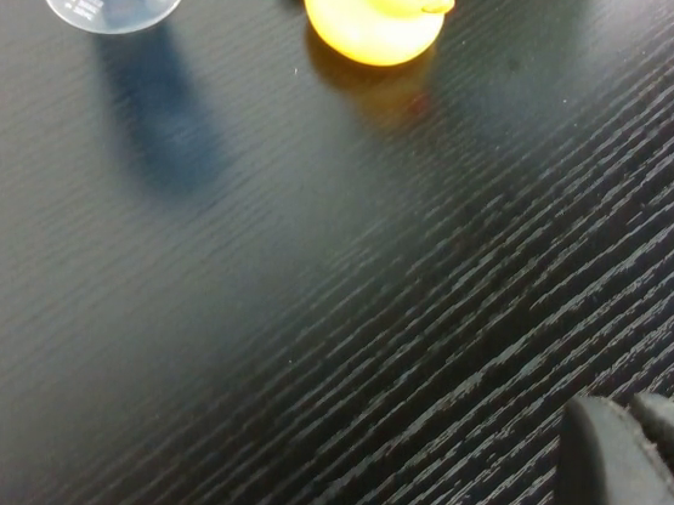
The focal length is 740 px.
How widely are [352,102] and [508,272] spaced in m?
0.078

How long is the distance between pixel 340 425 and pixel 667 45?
182mm

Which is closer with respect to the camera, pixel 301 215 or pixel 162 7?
pixel 301 215

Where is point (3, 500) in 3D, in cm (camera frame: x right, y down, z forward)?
(-8.3, 6.2, 18.5)

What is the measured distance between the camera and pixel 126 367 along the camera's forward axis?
20.2 centimetres

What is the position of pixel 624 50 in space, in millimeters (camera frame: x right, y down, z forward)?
(102, -72, 265)

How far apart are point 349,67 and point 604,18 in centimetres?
9.7

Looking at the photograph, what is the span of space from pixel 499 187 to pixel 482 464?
8.8cm

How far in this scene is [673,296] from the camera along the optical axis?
0.722 feet

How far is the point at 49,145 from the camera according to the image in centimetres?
23.4

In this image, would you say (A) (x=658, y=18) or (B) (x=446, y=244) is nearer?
(B) (x=446, y=244)

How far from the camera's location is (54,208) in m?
0.224

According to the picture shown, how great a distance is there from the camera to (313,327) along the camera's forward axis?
0.210 m

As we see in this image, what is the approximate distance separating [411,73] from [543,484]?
0.461 feet

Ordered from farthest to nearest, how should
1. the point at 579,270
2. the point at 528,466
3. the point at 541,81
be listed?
the point at 541,81
the point at 579,270
the point at 528,466

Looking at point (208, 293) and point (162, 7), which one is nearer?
point (208, 293)

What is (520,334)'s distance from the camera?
0.212 meters

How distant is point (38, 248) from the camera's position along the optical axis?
0.218 m

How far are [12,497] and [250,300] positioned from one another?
0.078 m

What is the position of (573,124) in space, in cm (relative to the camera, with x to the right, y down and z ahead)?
(7.9, -4.3, 24.8)

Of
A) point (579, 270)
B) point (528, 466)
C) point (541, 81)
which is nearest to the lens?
point (528, 466)

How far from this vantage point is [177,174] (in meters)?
0.232

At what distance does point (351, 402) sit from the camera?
200mm
